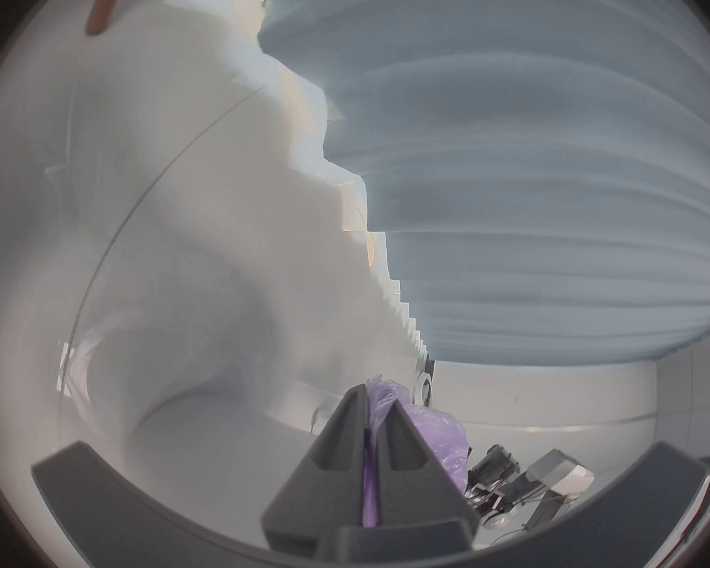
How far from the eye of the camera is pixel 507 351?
1.15 m

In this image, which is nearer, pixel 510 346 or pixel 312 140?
pixel 312 140

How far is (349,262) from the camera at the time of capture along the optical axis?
1.693ft

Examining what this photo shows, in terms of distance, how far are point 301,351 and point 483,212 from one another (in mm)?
438

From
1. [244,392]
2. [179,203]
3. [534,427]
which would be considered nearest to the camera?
[179,203]

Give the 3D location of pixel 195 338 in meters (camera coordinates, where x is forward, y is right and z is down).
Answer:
(0.197, -0.176, 0.061)

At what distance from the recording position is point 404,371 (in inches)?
44.36

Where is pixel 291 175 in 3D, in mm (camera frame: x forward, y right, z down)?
(321, -107, -181)

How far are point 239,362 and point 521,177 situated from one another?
0.57 metres

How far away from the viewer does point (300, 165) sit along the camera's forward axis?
0.34 meters

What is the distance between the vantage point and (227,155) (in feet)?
0.70

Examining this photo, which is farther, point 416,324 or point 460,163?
point 416,324

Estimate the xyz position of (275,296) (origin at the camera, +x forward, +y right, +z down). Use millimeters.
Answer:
(311, -122, 19)

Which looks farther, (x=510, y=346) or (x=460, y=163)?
(x=510, y=346)

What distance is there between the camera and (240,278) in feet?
0.83

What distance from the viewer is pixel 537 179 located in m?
0.30

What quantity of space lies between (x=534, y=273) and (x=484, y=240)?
17.4cm

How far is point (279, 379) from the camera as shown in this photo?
316 millimetres

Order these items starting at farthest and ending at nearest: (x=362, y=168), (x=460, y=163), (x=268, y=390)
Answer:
(x=362, y=168) > (x=460, y=163) > (x=268, y=390)

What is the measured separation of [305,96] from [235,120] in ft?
0.51

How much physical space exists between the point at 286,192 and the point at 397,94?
0.23 metres

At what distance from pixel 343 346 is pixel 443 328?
2.411 feet

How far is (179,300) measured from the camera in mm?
181
